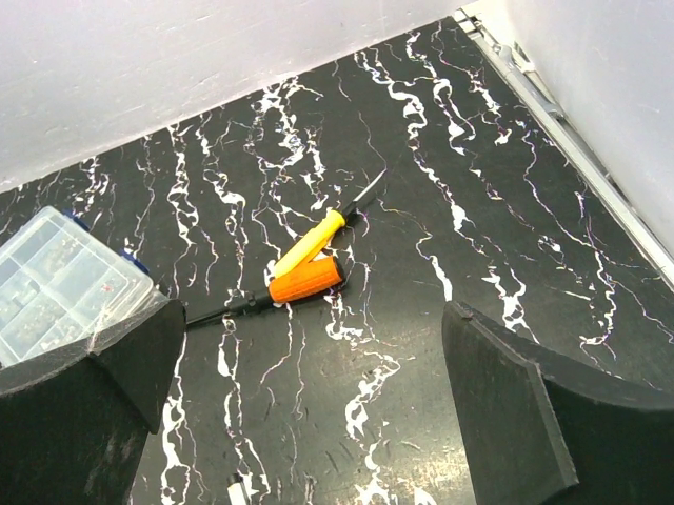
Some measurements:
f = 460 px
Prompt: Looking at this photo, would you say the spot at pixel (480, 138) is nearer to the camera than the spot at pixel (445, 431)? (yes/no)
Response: No

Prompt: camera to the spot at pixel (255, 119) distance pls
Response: Around 56.2 cm

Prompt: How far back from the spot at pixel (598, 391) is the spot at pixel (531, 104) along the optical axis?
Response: Around 39.3 cm

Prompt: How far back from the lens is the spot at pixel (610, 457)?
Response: Around 6.1 cm

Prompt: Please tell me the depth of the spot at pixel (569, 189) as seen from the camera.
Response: Around 39.4 cm

